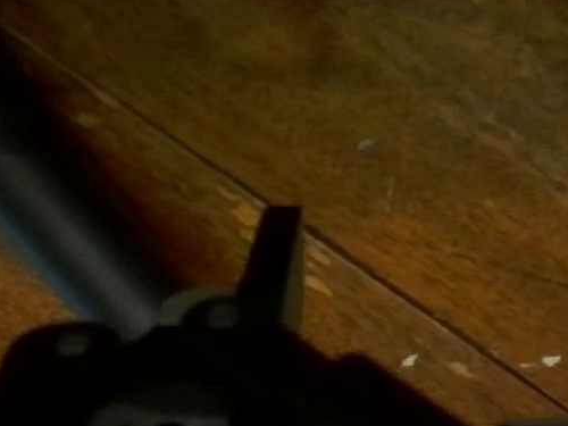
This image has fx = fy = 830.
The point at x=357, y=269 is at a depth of 22.1 centimeters.
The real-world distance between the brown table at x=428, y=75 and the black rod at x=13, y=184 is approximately 9.6 centimeters.
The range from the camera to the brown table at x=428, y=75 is 18.6 centimeters.
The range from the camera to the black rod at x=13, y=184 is 19.3 centimeters.
